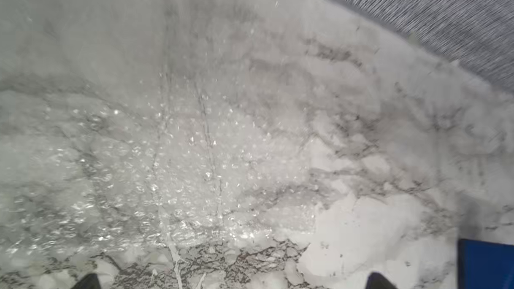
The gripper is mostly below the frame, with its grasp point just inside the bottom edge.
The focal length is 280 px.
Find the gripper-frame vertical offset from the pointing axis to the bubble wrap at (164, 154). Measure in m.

The gripper should go 0.037 meters down.

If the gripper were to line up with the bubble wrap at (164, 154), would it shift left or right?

I'm going with left.

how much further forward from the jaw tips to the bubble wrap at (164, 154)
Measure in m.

0.134 meters along the approach axis.

